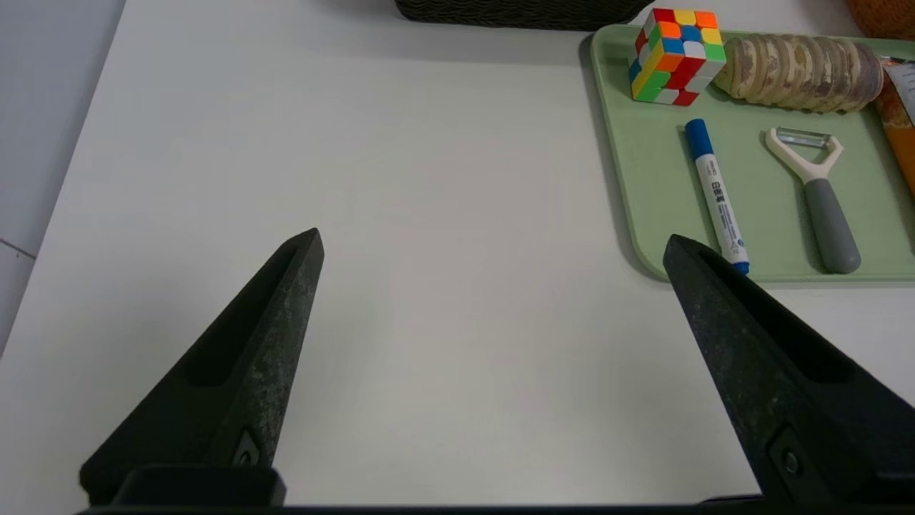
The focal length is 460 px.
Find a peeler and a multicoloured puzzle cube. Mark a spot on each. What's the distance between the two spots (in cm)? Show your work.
Peeler: pixel (840, 254), depth ≈ 35.1 cm
Multicoloured puzzle cube: pixel (678, 52), depth ≈ 37.0 cm
Gap in the image plane ≈ 20.1 cm
Depth gap = 37.0 - 35.1 = 1.9 cm
Total distance = √(gap in the image plane² + depth gap²) = √(20.1² + 1.9²) = 20.2 cm
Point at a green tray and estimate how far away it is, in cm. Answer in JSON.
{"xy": [655, 170], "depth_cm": 38.9}
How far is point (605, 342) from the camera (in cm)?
32.4
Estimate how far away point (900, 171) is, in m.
0.417
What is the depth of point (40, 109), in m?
0.323
